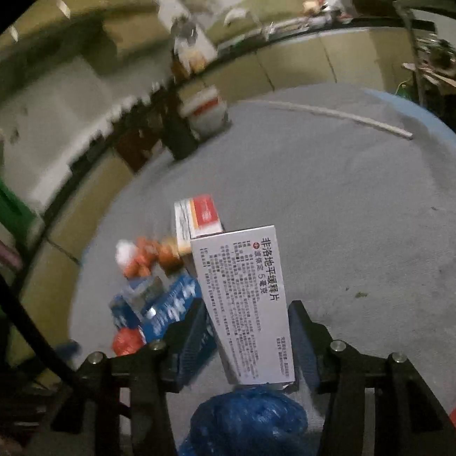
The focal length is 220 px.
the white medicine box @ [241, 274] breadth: 0.040 metres
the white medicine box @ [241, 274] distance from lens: 0.105 metres
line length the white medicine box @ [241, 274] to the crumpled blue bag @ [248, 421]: 0.080 metres
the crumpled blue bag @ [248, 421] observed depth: 0.085 metres
